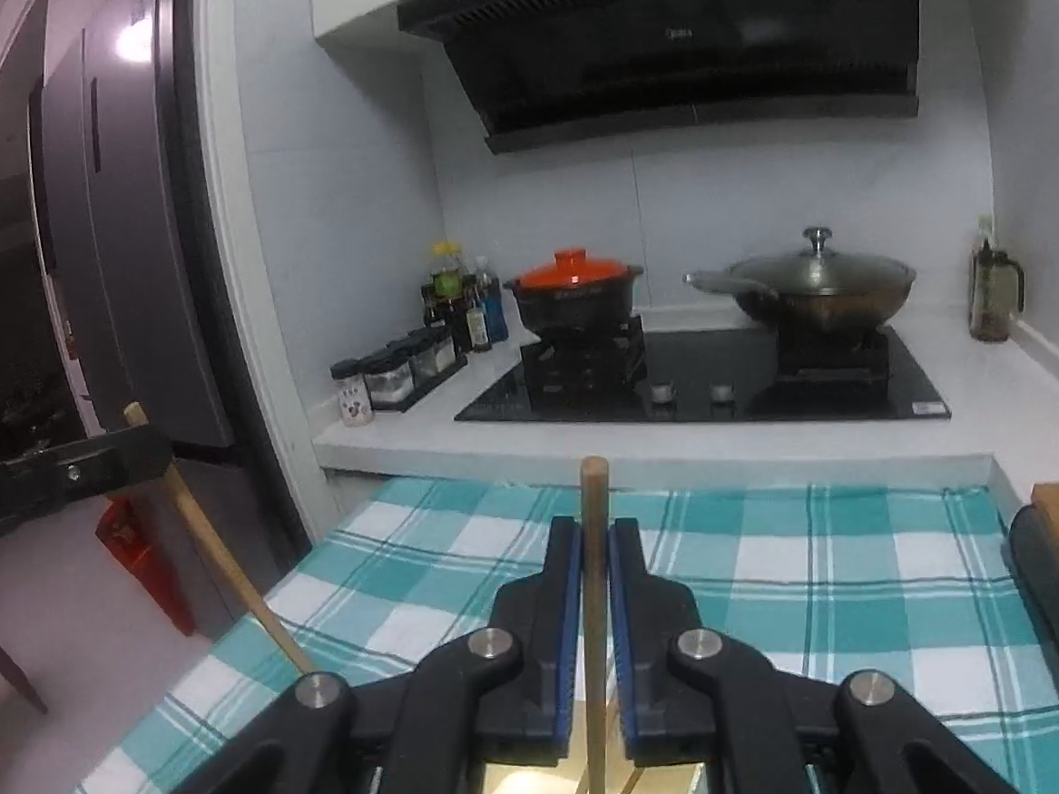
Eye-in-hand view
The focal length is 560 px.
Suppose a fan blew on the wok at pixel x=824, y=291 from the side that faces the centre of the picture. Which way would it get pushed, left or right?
Right

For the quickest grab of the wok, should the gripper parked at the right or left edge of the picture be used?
Right

